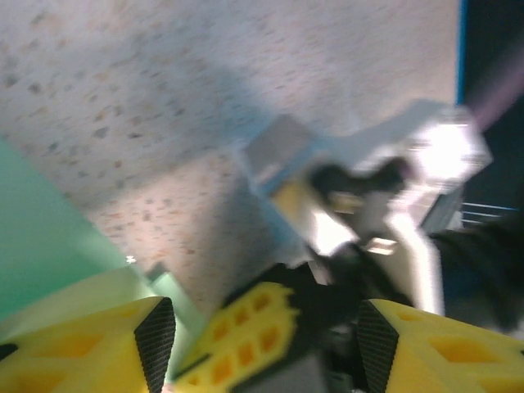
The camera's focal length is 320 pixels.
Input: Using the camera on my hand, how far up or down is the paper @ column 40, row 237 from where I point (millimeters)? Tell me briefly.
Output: It's 18 millimeters up.
